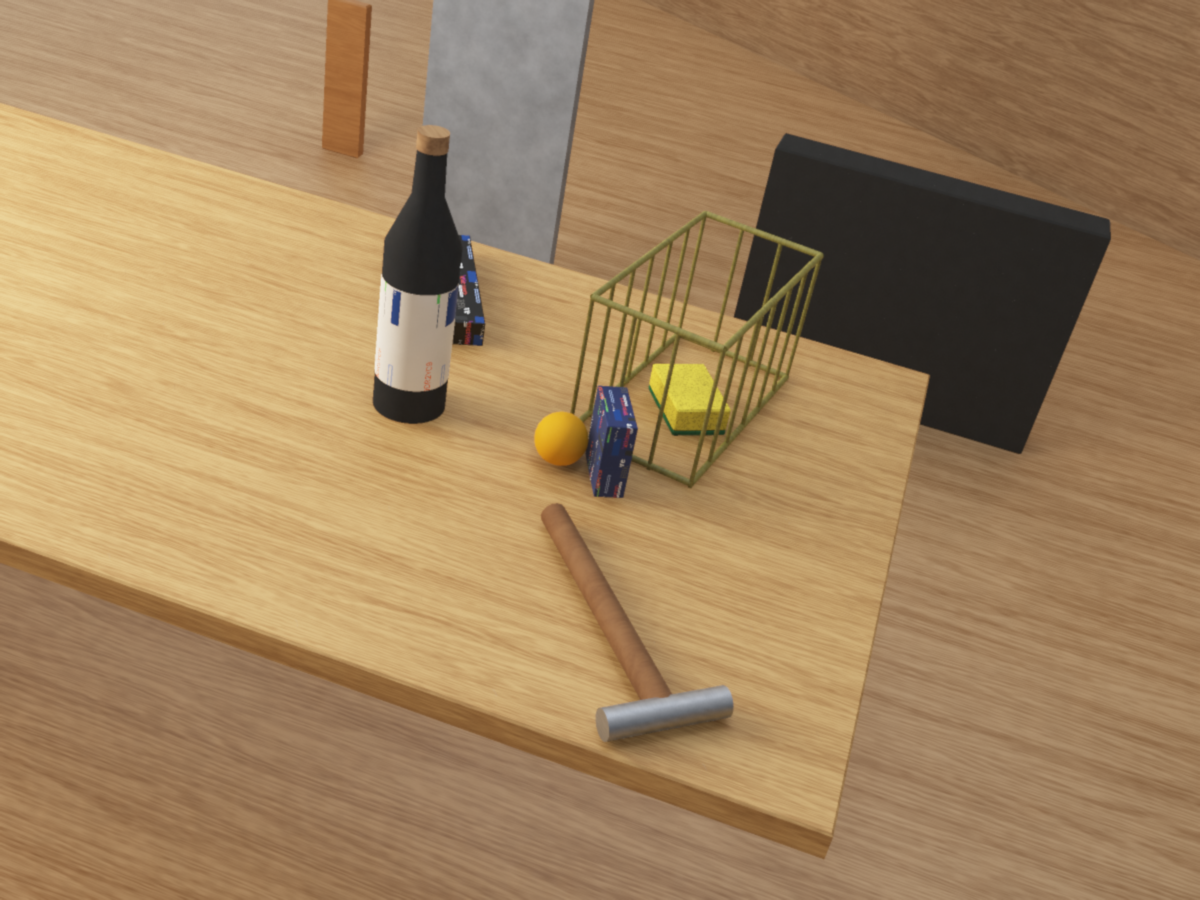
<question>Is the box near (611, 441) or the point at (641, 653) the nearer one?</question>
<answer>the point at (641, 653)</answer>
<question>Work out which of the bottle near (418, 293) and the hammer near (629, 650) is closer to the camera.</question>
<answer>the hammer</answer>
<question>distance from the hammer near (629, 650) to the point at (1031, 366)?</question>
<answer>roughly 6.1 feet</answer>
